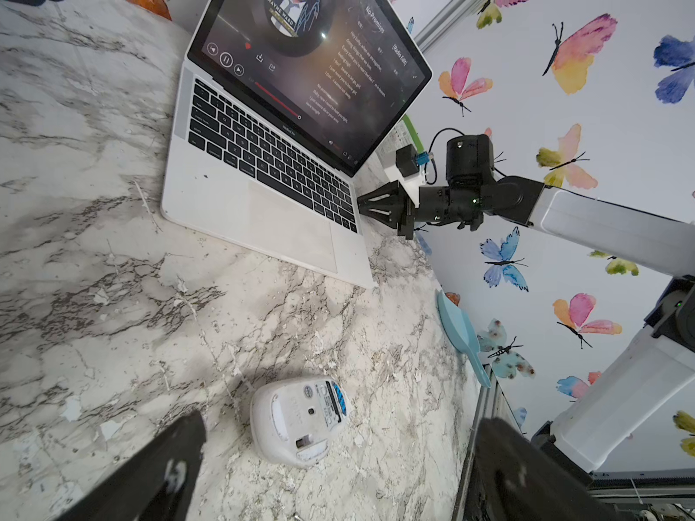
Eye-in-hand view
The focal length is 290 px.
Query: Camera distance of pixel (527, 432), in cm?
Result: Roughly 75.1 cm
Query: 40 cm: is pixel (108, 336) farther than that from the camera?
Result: No
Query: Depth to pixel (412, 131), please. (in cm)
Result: Roughly 74.5 cm
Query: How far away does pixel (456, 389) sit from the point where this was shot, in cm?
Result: Roughly 57.0 cm
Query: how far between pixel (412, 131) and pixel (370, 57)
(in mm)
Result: Roughly 358 mm
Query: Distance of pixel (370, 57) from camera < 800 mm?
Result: Yes
